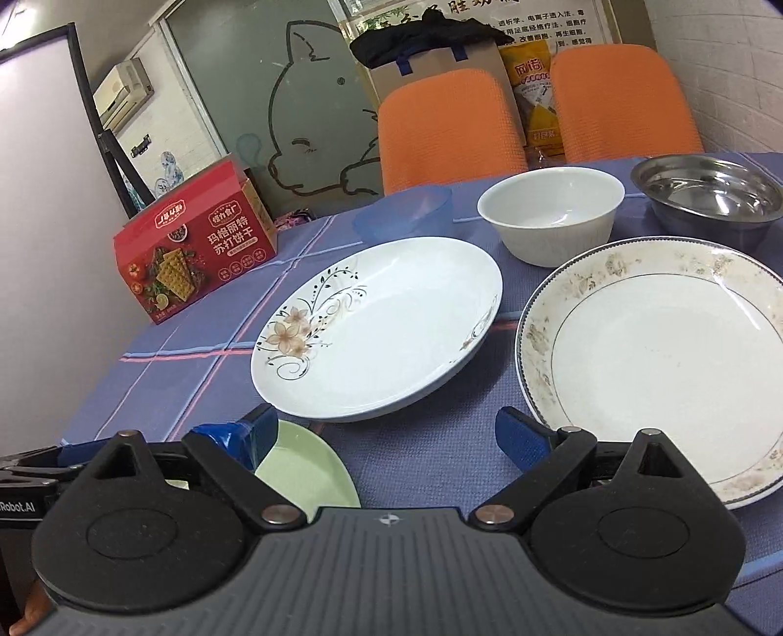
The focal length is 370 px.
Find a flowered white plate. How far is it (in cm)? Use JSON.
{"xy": [387, 328], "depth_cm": 26.6}
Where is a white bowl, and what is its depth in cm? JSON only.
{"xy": [551, 213], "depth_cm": 28.7}
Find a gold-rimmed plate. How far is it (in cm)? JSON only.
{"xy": [666, 357], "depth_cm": 15.4}
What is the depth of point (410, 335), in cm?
25.1
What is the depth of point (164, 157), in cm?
164.3
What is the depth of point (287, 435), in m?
0.197
